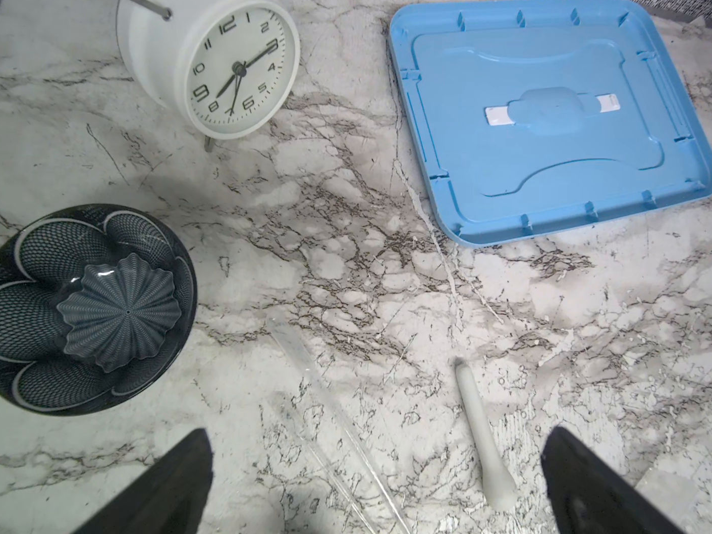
- jaws-to-white pestle stick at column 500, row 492 translation (meters; count left and down and forward as positive): [-0.09, 0.17, 0.09]
- side shift to align with the alarm clock (meters; use signs: + is left): 0.10
- the black patterned dish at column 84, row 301 left-right relation to gripper: left
- the black patterned dish along-axis offset from fingertips (meters): 0.13
- wrist-cam vertical offset from the tool axis to the alarm clock (meters; use signs: + is down): -0.11
